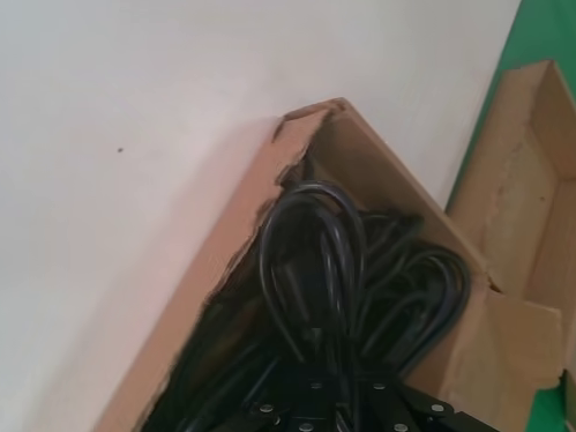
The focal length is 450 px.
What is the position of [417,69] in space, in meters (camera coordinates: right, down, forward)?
(0.106, -0.120, 0.360)

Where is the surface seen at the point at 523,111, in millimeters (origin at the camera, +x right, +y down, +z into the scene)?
(212, -94, 390)

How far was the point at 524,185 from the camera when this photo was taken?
0.471 m

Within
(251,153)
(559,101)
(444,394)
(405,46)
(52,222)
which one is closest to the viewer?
(52,222)

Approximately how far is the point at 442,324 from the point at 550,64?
0.289 m

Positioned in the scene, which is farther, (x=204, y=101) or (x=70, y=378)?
(x=204, y=101)

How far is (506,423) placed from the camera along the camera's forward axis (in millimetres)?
421

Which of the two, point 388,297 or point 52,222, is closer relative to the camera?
point 52,222

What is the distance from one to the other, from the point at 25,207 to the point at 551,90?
0.461 m

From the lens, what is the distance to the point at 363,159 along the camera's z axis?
257 millimetres

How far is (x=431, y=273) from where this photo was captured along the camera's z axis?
301 mm

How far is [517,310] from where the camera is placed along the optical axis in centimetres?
33.0

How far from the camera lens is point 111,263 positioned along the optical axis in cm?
21.4

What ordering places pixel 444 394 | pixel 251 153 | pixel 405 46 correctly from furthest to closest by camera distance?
pixel 405 46
pixel 444 394
pixel 251 153

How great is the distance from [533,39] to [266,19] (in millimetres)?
389

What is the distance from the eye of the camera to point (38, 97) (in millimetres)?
196

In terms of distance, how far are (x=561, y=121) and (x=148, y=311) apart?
0.454 metres

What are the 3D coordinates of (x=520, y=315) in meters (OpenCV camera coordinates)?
(0.177, 0.076, 0.335)

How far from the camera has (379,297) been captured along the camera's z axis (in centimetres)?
28.1

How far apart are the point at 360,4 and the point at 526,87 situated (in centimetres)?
19.8

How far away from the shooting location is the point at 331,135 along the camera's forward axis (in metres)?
0.250

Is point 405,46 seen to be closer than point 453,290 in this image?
No

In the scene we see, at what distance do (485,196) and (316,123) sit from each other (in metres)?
0.197
